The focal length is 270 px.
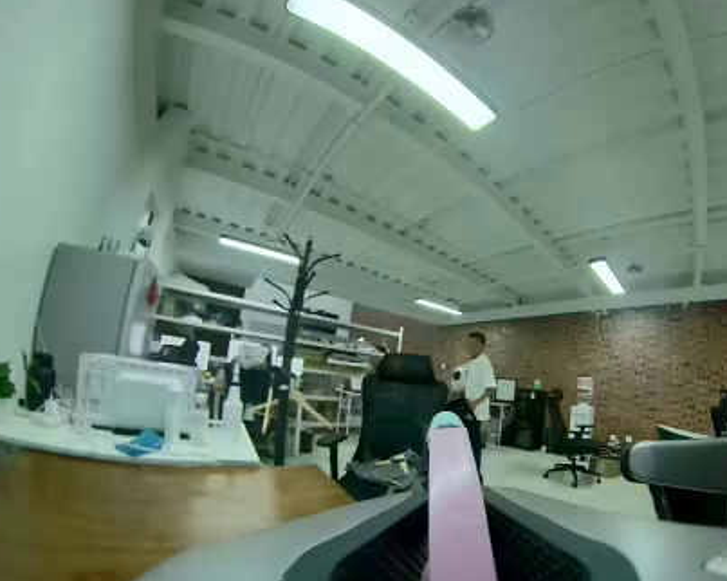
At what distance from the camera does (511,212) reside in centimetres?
229.6

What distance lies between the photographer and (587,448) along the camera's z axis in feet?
6.197

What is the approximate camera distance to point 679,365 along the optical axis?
194.2 cm

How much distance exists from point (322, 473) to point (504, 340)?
15.053 ft

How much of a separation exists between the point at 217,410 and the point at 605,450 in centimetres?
420.5

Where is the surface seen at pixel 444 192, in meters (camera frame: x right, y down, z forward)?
(0.738, -0.968, 2.522)

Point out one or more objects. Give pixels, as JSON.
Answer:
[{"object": "spray bottle", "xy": [459, 576]}]

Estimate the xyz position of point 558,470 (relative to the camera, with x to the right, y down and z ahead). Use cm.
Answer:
(210.7, 199.1, 208.2)

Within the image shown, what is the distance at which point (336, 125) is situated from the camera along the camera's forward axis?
206.3 centimetres

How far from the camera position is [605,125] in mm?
1263

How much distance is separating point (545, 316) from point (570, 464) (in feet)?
8.470

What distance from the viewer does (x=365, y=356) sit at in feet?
14.988

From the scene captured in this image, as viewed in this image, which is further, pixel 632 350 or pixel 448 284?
pixel 448 284

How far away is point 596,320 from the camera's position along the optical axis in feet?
10.411

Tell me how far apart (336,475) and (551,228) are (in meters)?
3.028

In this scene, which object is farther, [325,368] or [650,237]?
[325,368]

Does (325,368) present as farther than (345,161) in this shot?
Yes

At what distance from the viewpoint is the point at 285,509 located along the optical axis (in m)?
0.527
